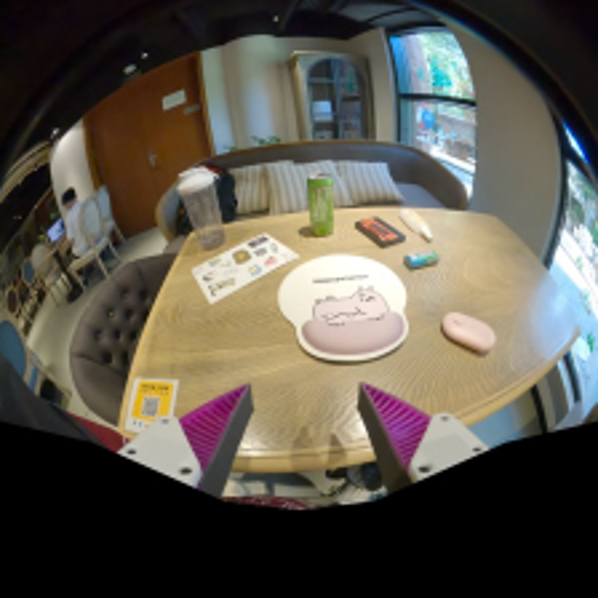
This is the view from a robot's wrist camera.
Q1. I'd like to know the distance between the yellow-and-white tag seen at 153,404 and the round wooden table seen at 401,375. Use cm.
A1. I get 37.4 cm.

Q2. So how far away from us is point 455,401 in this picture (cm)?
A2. Looks like 24.3 cm.

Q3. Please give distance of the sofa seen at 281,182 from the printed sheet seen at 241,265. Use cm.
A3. roughly 89.4 cm

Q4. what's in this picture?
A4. a fisheye view of a wooden table with a cat-themed mouse pad, a pink mouse, a green can and a few other small items, with gripper fingers in front.

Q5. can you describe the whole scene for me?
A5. two gripper fingers with purple ridged pads reach toward a wooden table holding a mouse pad, a pink mouse, a green can, a clear cup and a sheet of stickers or pictures. behind it is a curved sofa with striped cushions, a cabinet and some windows. off to the left there's a wooden door and a person sitting near a screen.

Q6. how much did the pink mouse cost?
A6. can't tell from the photo

